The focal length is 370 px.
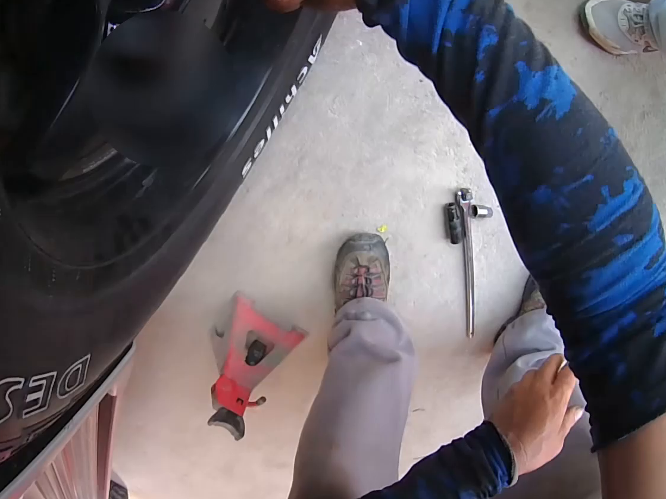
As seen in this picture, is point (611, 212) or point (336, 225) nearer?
point (611, 212)

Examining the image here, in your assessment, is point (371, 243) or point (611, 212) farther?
point (371, 243)

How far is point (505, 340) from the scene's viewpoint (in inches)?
26.09

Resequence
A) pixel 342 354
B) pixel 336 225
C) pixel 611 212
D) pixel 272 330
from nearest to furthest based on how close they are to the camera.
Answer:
pixel 611 212 < pixel 342 354 < pixel 336 225 < pixel 272 330

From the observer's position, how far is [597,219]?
151 mm

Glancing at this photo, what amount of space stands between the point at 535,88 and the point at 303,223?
22.67 inches

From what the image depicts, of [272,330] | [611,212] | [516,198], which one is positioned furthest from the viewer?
[272,330]

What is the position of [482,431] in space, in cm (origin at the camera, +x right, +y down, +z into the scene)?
(14.8, 16.8, 29.6)

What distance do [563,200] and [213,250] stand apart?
2.319 feet

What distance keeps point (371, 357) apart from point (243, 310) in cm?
32.4

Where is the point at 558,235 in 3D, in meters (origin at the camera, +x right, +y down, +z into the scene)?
(0.122, -0.008, 0.170)

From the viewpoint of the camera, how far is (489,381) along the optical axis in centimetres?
64.7

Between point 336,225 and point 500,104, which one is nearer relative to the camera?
point 500,104

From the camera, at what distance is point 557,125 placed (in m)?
0.149

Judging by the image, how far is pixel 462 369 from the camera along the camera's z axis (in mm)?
819

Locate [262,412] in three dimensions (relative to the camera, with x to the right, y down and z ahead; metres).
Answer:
(-0.205, 0.498, 1.026)

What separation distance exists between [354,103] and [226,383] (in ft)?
1.883

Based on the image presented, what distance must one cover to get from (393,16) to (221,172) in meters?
0.313

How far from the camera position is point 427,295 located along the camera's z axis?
2.448 ft

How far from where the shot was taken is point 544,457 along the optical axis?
259 mm

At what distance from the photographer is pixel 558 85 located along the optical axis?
146mm

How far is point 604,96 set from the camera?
0.515 metres

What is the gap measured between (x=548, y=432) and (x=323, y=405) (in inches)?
13.39
